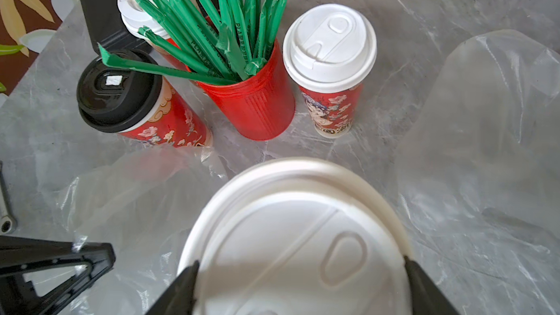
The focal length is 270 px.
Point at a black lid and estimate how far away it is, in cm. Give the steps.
Location: (117, 93)
Edges: (77, 88), (150, 109)
Size in pixels = sqrt((150 - 77)^2 + (109 - 88)^2) = 76 px
Actual size: about 7.9 cm
Distance = focal length * actual size / size in pixels = 270 * 7.9 / 76 = 28.1 cm
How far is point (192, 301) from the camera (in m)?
0.089
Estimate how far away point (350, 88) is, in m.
0.264
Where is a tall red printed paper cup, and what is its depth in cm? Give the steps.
Location: (329, 43)
Edges: (283, 53), (362, 81)
Size in pixels = sqrt((362 - 283)^2 + (81 - 53)^2) = 84 px
Actual size: about 8.0 cm
Distance = focal length * actual size / size in pixels = 270 * 8.0 / 84 = 25.7 cm
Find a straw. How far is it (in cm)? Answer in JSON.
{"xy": [111, 60], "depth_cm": 16.9}
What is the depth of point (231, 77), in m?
0.348
